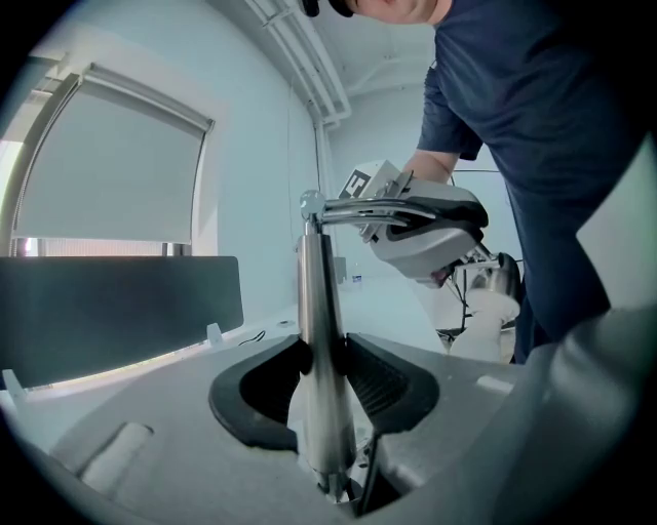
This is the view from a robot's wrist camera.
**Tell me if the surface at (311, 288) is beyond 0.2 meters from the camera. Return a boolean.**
false

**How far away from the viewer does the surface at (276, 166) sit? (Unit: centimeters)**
about 88.8 centimeters

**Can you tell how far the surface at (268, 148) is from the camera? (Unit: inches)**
about 32.2 inches

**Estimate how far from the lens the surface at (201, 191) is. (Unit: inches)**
about 22.0 inches

